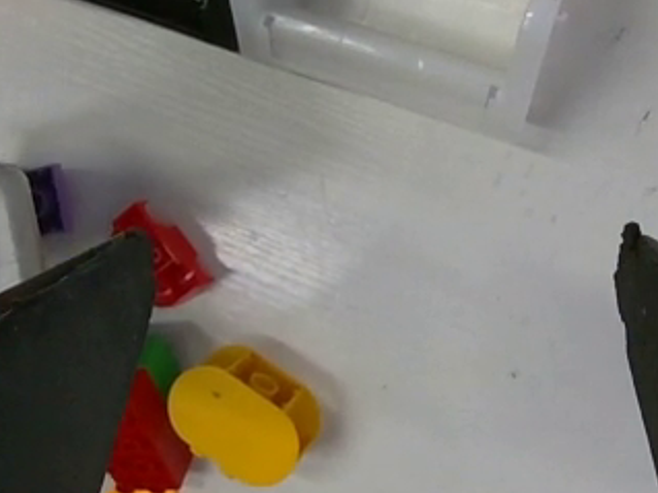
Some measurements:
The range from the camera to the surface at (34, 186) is 39.7 centimeters.
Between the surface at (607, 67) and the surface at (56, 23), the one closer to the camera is the surface at (607, 67).
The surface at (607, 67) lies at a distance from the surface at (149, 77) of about 20.8 centimeters.
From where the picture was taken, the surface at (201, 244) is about 38.8 centimeters away.
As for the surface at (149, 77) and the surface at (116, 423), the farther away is the surface at (149, 77).
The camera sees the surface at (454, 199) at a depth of 34.9 centimeters.
